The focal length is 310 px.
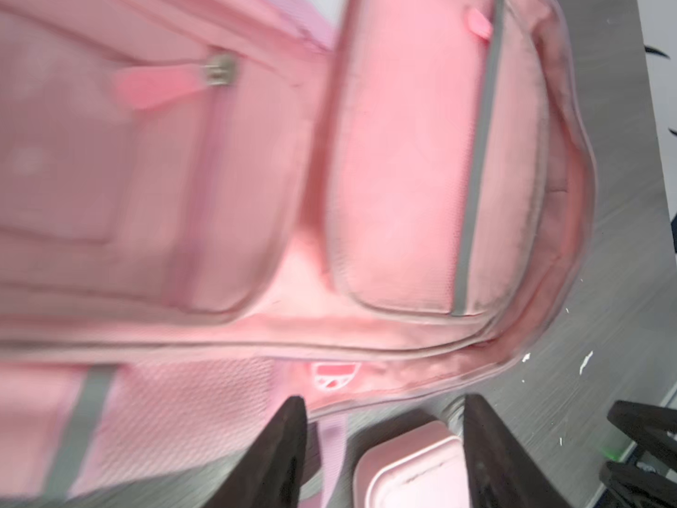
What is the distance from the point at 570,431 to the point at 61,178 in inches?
18.77

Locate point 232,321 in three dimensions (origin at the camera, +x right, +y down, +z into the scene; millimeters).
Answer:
(-44, 26, 143)

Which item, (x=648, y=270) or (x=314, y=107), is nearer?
(x=314, y=107)

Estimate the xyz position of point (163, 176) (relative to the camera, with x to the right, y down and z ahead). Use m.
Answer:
(-0.069, -0.030, 0.136)

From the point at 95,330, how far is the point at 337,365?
0.347 ft

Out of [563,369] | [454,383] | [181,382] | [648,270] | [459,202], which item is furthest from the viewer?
[648,270]

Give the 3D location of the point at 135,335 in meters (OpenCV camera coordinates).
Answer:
(-0.078, 0.030, 0.137)

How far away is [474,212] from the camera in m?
0.186

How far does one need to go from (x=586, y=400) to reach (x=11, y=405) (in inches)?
19.05

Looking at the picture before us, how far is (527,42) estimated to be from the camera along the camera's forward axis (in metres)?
0.209

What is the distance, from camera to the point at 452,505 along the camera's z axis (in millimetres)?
237

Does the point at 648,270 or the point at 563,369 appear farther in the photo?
the point at 648,270

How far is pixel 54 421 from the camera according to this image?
143 mm

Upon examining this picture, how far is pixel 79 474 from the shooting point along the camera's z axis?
145mm

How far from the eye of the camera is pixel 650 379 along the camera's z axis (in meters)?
0.410

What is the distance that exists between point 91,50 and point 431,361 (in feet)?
0.728

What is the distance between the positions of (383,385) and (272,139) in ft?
0.470

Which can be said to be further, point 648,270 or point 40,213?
point 648,270

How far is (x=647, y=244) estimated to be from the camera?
0.403 meters

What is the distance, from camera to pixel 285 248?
0.469 feet

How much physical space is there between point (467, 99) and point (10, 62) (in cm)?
20.6

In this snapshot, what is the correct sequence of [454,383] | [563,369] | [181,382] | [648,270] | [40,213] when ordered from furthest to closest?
[648,270] → [563,369] → [454,383] → [181,382] → [40,213]

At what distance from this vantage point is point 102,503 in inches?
7.33
